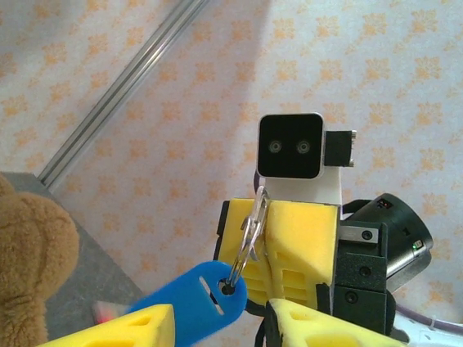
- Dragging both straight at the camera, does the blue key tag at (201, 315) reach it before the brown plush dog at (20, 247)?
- yes
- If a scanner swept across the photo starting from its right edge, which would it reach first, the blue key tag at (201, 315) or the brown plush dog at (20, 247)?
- the blue key tag
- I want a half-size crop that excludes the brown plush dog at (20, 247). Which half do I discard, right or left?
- left
